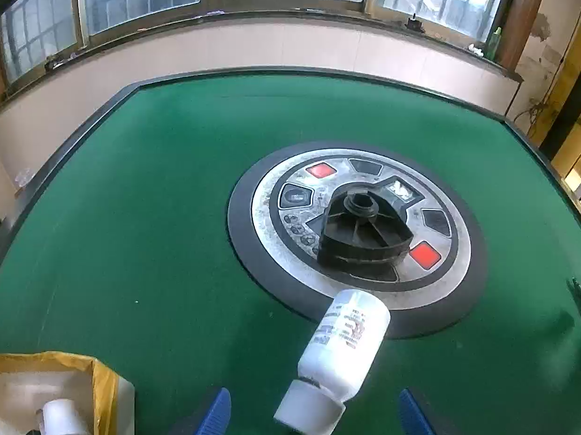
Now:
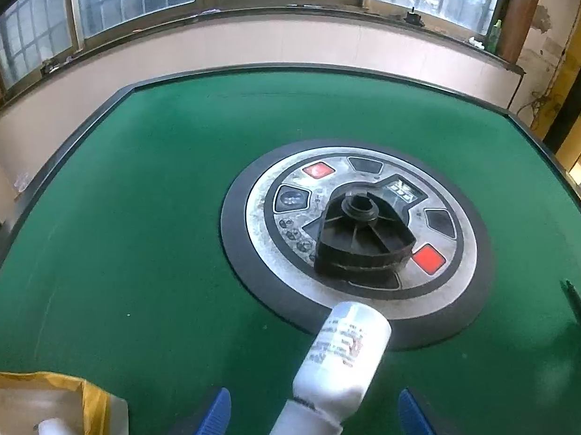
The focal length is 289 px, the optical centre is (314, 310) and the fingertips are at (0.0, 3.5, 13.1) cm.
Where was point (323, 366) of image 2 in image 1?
[328, 347]
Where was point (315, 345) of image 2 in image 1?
[319, 329]
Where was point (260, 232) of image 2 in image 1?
[265, 226]
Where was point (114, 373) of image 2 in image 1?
[118, 367]
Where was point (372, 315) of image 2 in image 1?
[374, 301]
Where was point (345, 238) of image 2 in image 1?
[346, 233]
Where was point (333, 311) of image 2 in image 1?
[336, 298]
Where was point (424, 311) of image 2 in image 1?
[420, 302]
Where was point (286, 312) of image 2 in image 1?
[290, 301]
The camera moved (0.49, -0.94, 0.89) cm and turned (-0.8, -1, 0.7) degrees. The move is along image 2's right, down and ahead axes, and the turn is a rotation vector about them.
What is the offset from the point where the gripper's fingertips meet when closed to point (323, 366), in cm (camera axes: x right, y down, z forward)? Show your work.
Same point in image 1: (328, 347)
Lens distortion: small
Without the rotation = (328, 347) rotated by (0.8, 1, -0.7) degrees = (333, 343)
Parallax in y = 343 - 366 = -23 px
Pixels from centre = 343 - 310 = 33 px
Depth = (focal length × move down - pixels from centre × move ahead) / parallax = (289 × (-0.94) - 33 × 0.89) / (-23) = (-271.66 - 29.37) / (-23) = -301.03 / (-23) = 13.1 cm
Right of the camera = (x - centre x) × depth / focal length = (323 - 314) × 13.1 / 289 = 0.4 cm
Down from the camera = (y - centre y) × depth / focal length = (366 - 310) × 13.1 / 289 = 2.5 cm
From the fingertips = (right, down, depth) - fingertips = (0.4, 2.5, 13.1) - (0.0, 3.5, 13.1) = (0.4, -1.0, 0.0) cm
If I closed now, would that point be between the fingertips? yes
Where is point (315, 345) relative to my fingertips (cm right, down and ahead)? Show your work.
Same point in image 1: (319, 329)
Lens distortion: small
Without the rotation = (319, 329) rotated by (0.8, 1, -0.7) degrees = (324, 325)
Parallax in y = 325 - 345 = -20 px
Pixels from centre = 325 - 310 = 15 px
Depth = (focal length × move down - pixels from centre × move ahead) / parallax = (289 × (-0.94) - 15 × 0.89) / (-20) = (-271.66 - 13.35) / (-20) = -285.01 / (-20) = 14.3 cm
Right of the camera = (x - centre x) × depth / focal length = (315 - 314) × 14.3 / 289 = 0.0 cm
Down from the camera = (y - centre y) × depth / focal length = (345 - 310) × 14.3 / 289 = 1.7 cm
From the fingertips = (right, down, depth) - fingertips = (0.0, 1.7, 14.3) - (0.0, 3.5, 13.1) = (0.0, -1.8, 1.2) cm
If I closed now, would that point be between the fingertips? no
